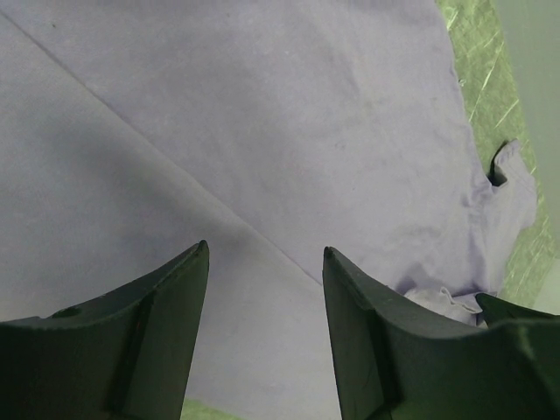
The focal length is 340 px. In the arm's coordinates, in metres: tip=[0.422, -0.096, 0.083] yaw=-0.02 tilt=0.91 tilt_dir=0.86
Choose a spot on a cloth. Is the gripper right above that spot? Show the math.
Cloth: pixel (275, 131)
Going straight down, the gripper lands at: (196, 221)
Error right in the picture ≈ 0.055 m
Error up in the picture ≈ 0.052 m
Picture right, in the arm's axes = (cos(yaw), sin(yaw)) = (cos(-0.02), sin(-0.02)) = (1.000, -0.020)
Picture up, in the arm's axes = (-sin(yaw), cos(yaw)) = (0.020, 1.000)
Move = error right × picture right + error up × picture up = 0.055 × (1.000, -0.020) + 0.052 × (0.020, 1.000) = (0.056, 0.051) m
Goal = tip + move = (0.422, -0.096) + (0.056, 0.051) = (0.478, -0.045) m
Length of the move = √(0.056² + 0.051²) = 0.076 m
Lined up (within 0.02 m)? 0.076 ≥ 0.02, so no
